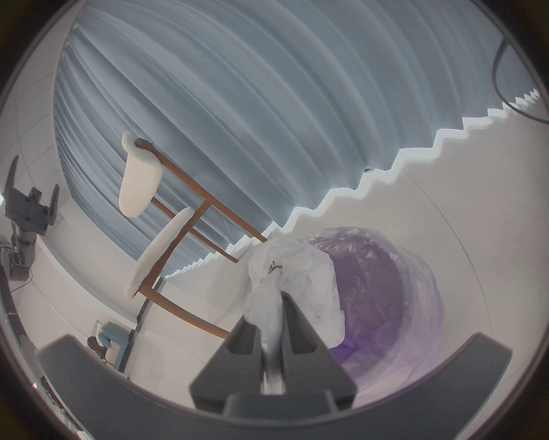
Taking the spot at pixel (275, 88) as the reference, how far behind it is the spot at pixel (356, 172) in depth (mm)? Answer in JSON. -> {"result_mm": 134}
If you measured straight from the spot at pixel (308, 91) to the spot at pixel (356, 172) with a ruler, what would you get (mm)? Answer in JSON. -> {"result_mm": 341}
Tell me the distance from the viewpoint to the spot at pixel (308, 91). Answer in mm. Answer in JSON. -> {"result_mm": 364}
